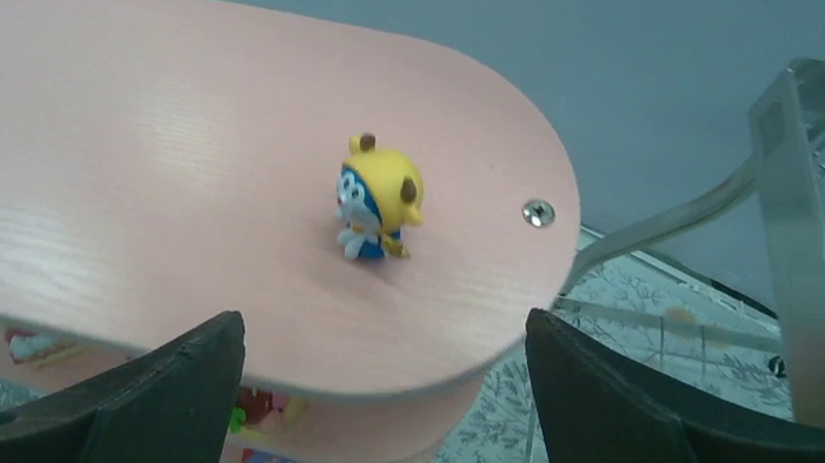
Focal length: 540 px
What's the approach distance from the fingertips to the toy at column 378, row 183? 4.3 centimetres or so.
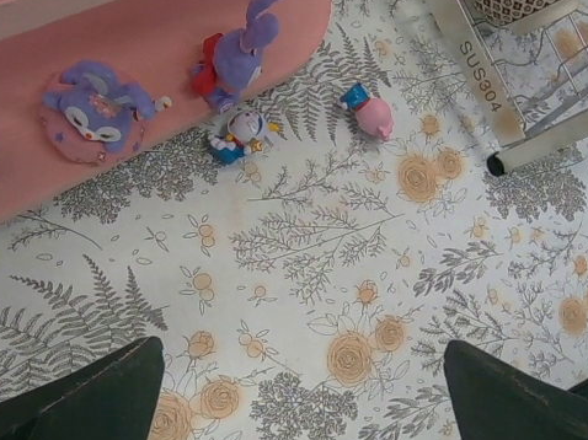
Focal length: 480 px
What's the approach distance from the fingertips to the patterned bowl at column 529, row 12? 35.0 centimetres or so.
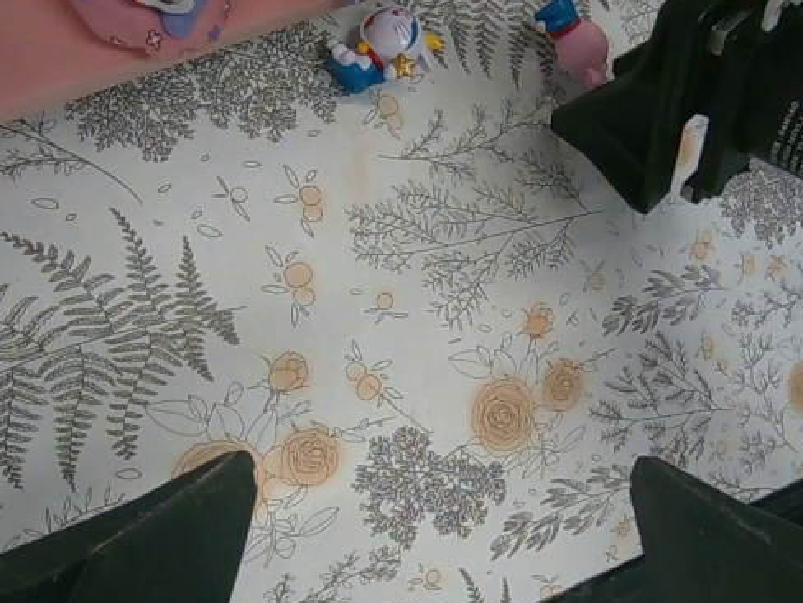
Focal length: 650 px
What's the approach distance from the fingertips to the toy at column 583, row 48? 26.9 centimetres or so.
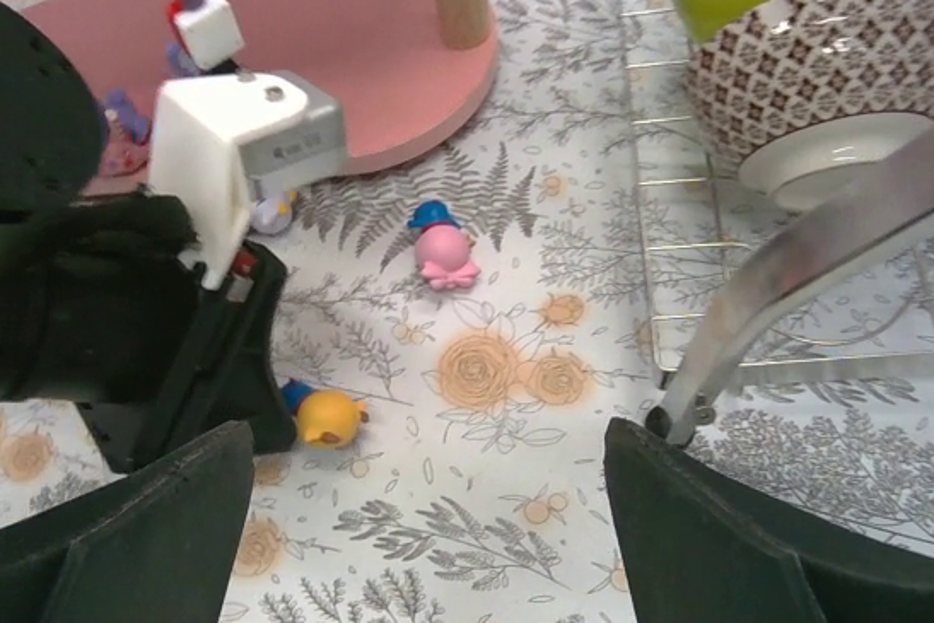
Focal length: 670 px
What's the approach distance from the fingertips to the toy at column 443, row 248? 18.5 centimetres or so.
